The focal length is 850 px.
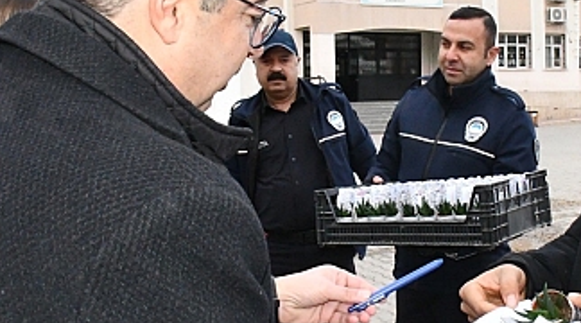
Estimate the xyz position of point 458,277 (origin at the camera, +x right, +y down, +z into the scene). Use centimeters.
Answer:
(88, 61, 443)

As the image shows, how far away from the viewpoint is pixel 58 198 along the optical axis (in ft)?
4.13

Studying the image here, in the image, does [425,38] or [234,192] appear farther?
[425,38]

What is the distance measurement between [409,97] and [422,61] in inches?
1343

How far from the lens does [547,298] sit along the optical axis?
1.89 metres

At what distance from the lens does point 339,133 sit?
548cm

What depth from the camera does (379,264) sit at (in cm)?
982

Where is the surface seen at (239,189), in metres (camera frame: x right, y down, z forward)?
(-0.08, 0.04, 1.35)

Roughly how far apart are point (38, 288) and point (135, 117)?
1.00ft

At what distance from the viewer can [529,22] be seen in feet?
128

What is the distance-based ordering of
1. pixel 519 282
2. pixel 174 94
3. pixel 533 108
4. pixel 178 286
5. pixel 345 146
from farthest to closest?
pixel 533 108, pixel 345 146, pixel 519 282, pixel 174 94, pixel 178 286

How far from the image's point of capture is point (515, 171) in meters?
4.57

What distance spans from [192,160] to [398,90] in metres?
37.9

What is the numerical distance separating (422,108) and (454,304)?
3.87 feet

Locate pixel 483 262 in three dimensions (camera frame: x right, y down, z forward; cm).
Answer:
(101, 53, 441)

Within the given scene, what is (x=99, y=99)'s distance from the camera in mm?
1378

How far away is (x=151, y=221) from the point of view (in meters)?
1.22

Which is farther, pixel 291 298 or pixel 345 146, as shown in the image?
pixel 345 146

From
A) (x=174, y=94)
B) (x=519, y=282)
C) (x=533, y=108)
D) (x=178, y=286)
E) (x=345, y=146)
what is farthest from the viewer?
(x=533, y=108)

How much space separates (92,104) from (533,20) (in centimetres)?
4005

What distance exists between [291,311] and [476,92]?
8.37 ft

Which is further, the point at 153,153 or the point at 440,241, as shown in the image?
the point at 440,241

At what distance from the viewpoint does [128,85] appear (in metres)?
1.41
